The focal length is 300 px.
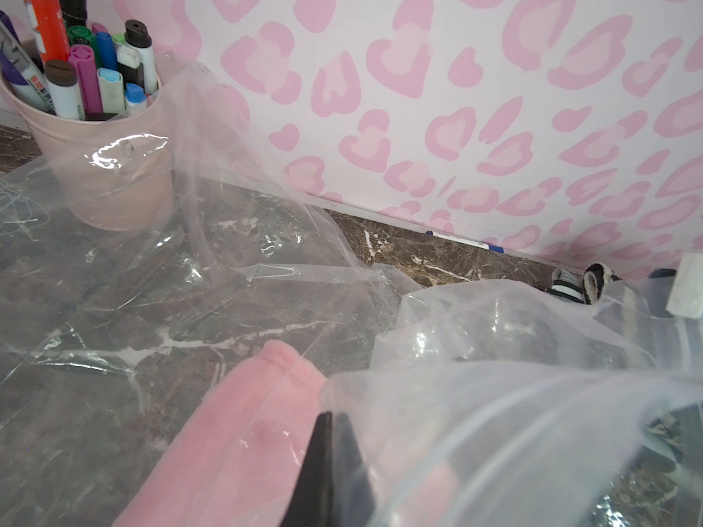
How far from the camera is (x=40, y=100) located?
192 mm

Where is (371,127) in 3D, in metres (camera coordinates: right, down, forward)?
(0.022, -0.149, 0.345)

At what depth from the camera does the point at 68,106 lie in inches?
6.89

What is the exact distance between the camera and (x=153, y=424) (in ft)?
0.705

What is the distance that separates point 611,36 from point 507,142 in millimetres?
116

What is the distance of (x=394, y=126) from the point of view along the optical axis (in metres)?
0.346

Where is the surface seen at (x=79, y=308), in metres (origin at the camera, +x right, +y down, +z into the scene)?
(-0.225, 0.034, 0.230)

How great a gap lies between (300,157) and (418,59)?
0.163m

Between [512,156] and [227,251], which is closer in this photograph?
[227,251]

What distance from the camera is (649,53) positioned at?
305 mm

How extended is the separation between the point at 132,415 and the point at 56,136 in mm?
194

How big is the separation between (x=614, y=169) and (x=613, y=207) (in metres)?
0.084

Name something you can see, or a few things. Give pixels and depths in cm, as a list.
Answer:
- marker cup (59,125): 18.2 cm

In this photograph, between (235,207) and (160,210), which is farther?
(235,207)

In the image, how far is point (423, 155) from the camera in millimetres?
380

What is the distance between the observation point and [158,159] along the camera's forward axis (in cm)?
24.0

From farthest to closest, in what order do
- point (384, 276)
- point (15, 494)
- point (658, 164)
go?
1. point (658, 164)
2. point (384, 276)
3. point (15, 494)

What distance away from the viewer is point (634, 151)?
1.289ft
